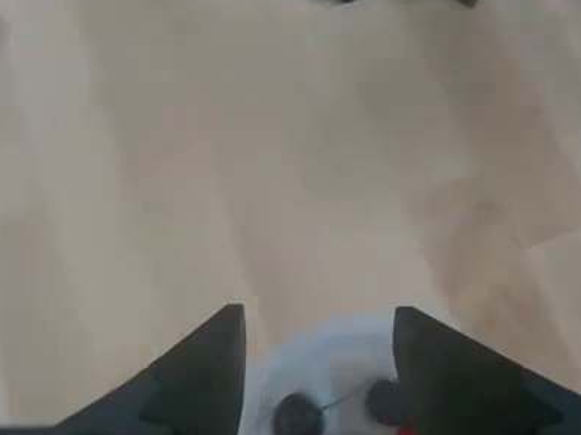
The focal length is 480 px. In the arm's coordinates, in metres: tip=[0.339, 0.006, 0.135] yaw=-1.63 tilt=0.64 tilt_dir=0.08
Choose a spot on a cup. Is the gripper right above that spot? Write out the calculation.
Cup: at (326, 389)
Spot straight below the gripper: (330, 365)
Gap right in the picture ~ -0.002 m
Gap up in the picture ~ -0.011 m
Picture right, in the arm's axes = (cos(yaw), sin(yaw)) = (cos(-1.63), sin(-1.63)) = (-0.059, -0.998)
Picture up, in the arm's axes = (-sin(yaw), cos(yaw)) = (0.998, -0.059)
Move = gap right * picture right + gap up * picture up = -0.002 * (-0.059, -0.998) + (-0.011) * (0.998, -0.059) = (-0.011, 0.003) m
Target = tip + move = (0.339, 0.006) + (-0.011, 0.003) = (0.328, 0.009) m
Length of the move = sqrt((-0.011)**2 + 0.003**2) = 0.011 m
Lined up (within 0.02 m)? 0.011 < 0.02, so yes
